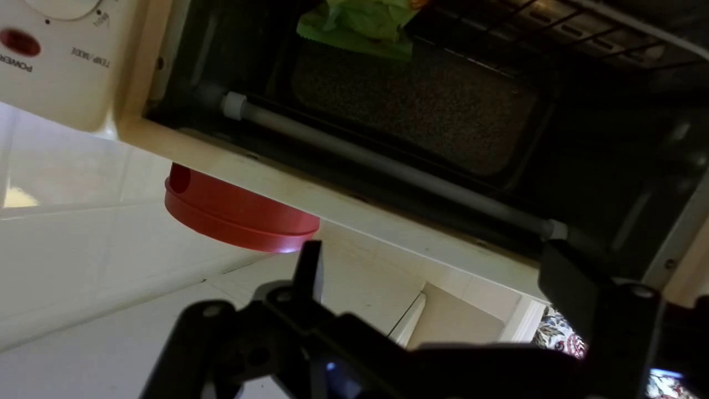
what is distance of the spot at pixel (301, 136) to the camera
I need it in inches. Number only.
11.1
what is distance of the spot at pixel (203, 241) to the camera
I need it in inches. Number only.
23.5
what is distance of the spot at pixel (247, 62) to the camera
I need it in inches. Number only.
11.5
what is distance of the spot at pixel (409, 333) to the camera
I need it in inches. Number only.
33.0
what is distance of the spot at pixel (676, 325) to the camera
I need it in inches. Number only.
4.4
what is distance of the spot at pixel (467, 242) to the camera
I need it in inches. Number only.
7.8
